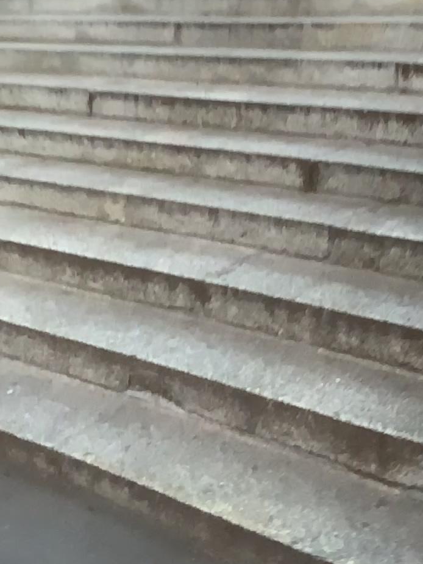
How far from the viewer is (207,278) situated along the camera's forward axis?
324 centimetres

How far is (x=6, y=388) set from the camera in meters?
3.14

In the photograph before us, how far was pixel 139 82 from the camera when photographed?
4589 mm

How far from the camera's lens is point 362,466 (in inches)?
99.1

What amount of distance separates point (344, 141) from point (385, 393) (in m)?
1.31

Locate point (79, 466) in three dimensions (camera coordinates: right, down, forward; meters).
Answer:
(-0.35, 0.49, 2.72)

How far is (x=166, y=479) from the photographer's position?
2.59 metres

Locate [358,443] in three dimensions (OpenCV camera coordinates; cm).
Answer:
(38, 41, 258)

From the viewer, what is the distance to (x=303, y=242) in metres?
3.32

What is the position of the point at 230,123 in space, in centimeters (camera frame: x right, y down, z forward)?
(8, -66, 404)

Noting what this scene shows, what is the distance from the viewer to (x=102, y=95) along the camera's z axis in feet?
15.2

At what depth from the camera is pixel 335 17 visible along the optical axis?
4.59 metres

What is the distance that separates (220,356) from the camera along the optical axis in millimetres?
2935
